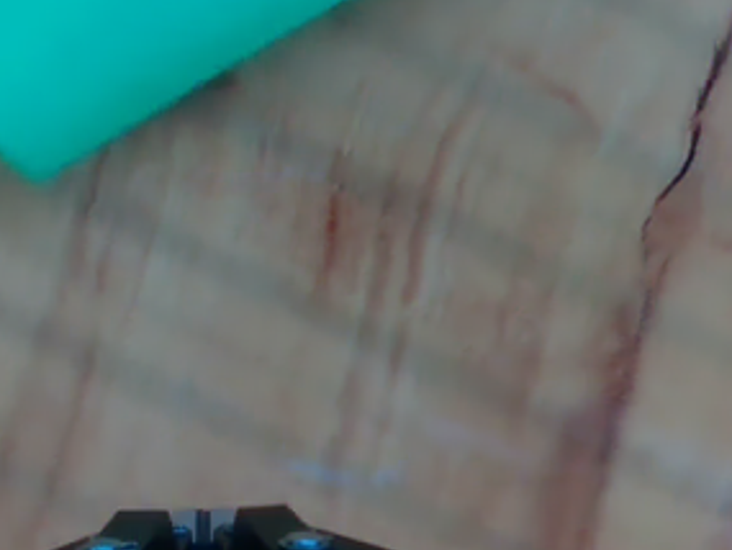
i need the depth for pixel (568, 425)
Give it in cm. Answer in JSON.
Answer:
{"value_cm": 35.1}
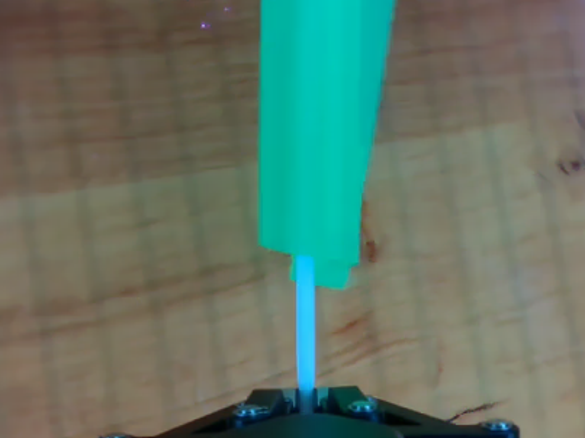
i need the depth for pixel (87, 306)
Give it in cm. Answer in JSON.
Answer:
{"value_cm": 49.0}
